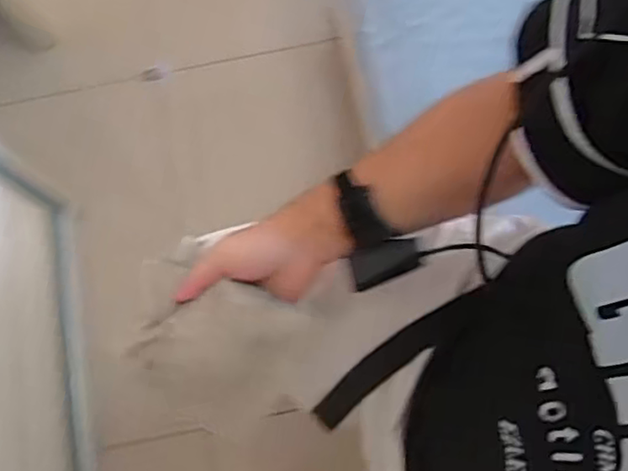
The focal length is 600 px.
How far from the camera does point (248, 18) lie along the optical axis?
64.23 inches

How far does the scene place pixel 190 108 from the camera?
1559 mm

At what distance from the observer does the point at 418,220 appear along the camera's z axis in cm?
54.6

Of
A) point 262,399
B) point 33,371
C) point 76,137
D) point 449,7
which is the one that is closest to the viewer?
point 262,399

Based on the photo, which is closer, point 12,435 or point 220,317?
point 220,317

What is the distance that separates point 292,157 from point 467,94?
1165mm

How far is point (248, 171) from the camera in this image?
1690mm

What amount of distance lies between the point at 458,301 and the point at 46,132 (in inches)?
49.35

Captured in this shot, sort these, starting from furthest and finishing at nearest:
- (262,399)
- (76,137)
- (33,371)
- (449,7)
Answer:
(76,137)
(33,371)
(449,7)
(262,399)

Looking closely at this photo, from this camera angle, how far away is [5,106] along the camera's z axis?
140.9 cm

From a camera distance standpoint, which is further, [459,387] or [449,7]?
[449,7]

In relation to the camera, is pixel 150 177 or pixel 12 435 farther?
pixel 150 177

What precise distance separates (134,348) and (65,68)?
3.778 ft

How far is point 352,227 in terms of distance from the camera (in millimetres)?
547

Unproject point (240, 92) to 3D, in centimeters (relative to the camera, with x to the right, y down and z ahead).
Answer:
(-19.0, -36.5, 153.6)

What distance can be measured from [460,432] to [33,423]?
73.6cm

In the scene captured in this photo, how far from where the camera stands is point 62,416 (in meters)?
1.02

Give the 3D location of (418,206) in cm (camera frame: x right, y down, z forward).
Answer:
(9.4, -2.6, 54.0)

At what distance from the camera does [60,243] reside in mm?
1110

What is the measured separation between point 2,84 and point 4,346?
75.0cm

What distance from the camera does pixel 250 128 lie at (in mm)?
1604

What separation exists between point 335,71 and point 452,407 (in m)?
1.09

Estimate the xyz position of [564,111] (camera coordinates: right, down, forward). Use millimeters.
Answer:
(149, -74, 358)
